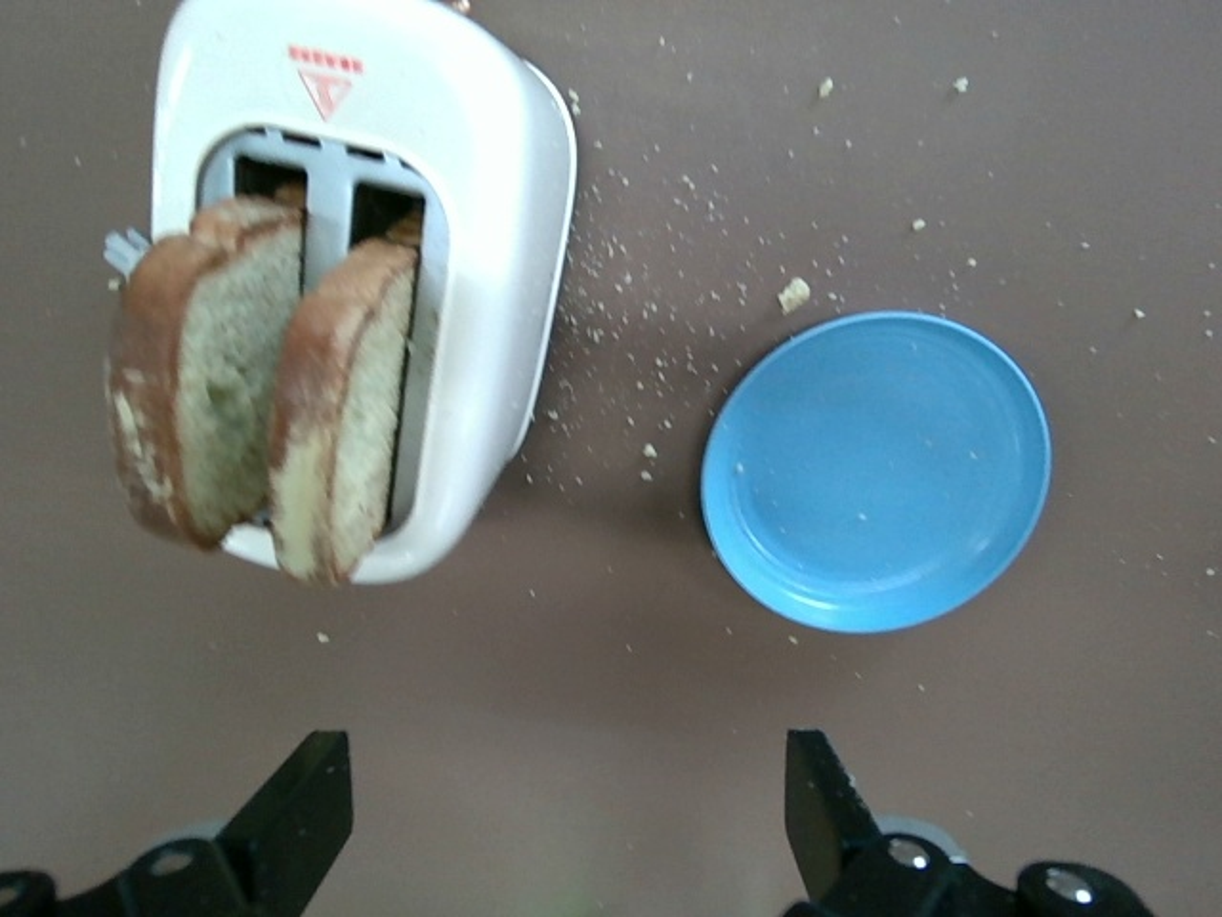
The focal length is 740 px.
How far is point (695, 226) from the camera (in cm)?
40.2
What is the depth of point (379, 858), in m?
0.578
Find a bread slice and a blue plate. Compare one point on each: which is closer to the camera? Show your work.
Bread slice: at (214, 291), depth ≈ 21.2 cm
Blue plate: at (875, 476), depth ≈ 44.4 cm
Compare the depths: 21.2 < 44.4
Closer: bread slice
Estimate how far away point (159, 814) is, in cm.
56.9
